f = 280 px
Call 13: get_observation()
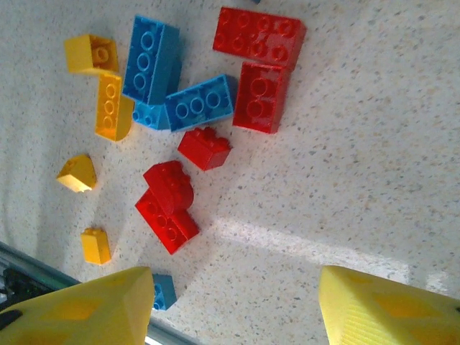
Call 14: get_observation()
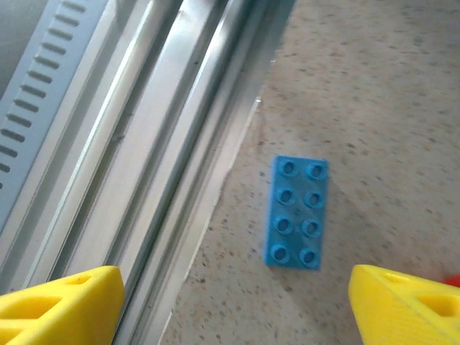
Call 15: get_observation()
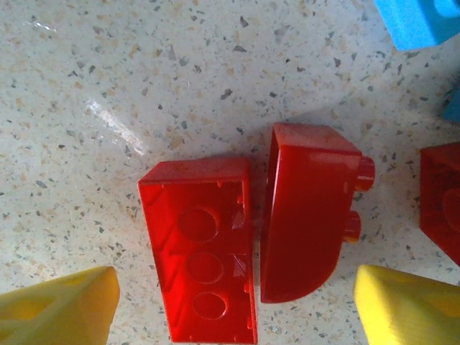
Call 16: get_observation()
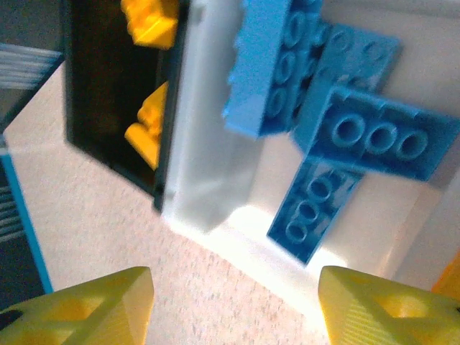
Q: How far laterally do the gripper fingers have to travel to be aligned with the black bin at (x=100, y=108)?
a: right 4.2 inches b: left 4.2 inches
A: b
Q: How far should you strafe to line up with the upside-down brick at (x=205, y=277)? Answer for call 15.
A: Left 0.4 inches
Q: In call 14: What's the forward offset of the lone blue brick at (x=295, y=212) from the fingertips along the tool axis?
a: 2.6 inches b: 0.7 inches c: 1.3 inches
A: a
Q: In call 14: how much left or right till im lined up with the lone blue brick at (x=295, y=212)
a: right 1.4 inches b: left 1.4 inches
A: a
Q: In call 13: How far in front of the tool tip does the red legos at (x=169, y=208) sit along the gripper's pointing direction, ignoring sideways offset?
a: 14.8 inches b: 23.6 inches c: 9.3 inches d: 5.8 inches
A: d
